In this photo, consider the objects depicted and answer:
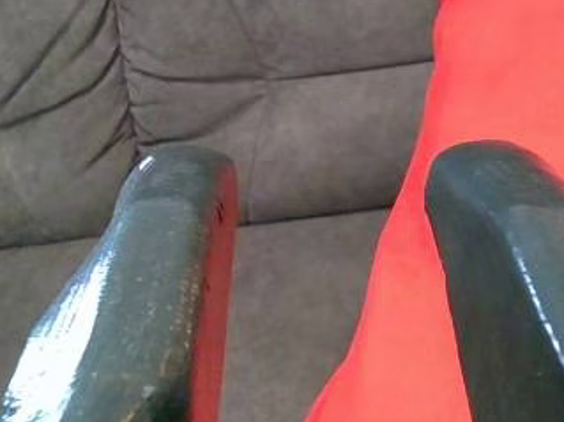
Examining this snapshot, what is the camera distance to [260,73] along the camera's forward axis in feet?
2.017

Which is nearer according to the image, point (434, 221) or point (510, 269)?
point (510, 269)

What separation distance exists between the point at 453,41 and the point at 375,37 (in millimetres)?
98

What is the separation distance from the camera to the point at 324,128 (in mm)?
605

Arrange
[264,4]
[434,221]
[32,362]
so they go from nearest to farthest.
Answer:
[32,362], [434,221], [264,4]

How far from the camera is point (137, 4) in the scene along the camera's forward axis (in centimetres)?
63.1

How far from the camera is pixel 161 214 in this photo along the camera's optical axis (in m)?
0.076

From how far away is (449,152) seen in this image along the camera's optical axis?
10.0cm

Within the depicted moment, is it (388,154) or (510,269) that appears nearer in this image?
(510,269)

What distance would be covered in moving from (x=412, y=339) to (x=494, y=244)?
11.22 inches

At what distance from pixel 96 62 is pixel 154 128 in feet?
0.269

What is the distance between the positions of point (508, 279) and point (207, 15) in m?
0.571

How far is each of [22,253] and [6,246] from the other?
2.6 cm

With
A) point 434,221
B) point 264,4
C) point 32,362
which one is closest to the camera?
point 32,362

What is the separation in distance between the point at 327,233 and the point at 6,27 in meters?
0.357

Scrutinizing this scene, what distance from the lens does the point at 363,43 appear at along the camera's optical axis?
0.576 m

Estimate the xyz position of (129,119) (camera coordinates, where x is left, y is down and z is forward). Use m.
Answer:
(0.144, -0.089, 0.681)

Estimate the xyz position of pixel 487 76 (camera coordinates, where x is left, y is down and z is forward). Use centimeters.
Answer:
(-13.0, -8.5, 44.7)

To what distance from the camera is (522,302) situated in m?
0.068

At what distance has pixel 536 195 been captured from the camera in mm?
79

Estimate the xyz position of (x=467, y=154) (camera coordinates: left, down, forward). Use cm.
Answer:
(-2.5, -0.8, 9.7)

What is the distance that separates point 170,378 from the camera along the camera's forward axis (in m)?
0.059
